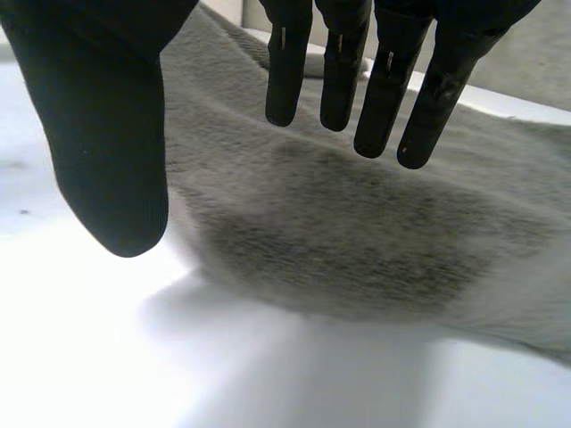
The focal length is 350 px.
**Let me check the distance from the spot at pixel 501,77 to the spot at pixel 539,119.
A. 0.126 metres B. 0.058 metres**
A

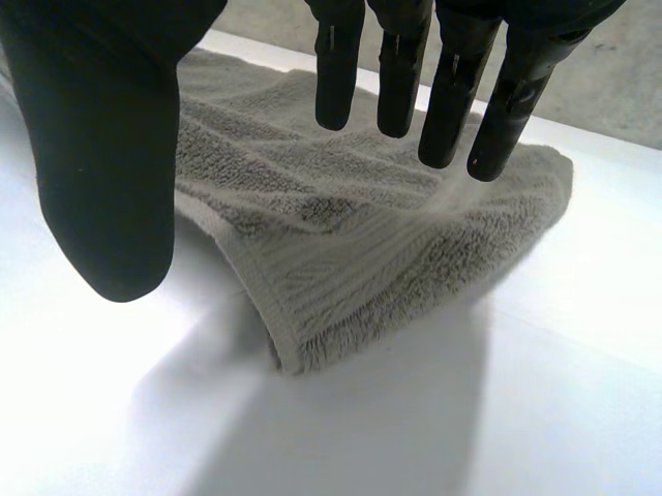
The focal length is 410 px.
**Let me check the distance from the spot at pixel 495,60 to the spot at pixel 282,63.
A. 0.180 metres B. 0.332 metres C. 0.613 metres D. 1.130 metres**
B

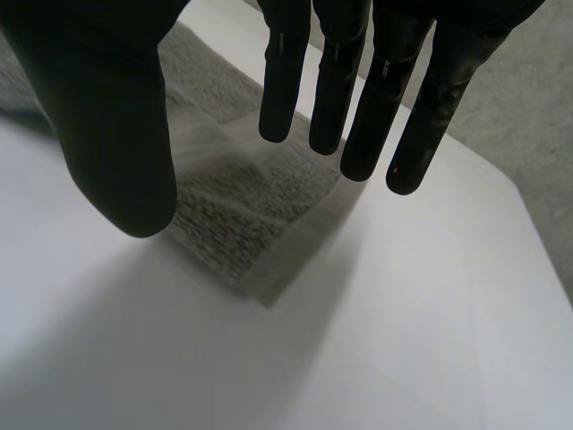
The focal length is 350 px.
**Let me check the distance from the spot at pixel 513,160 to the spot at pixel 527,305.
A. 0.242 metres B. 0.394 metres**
B

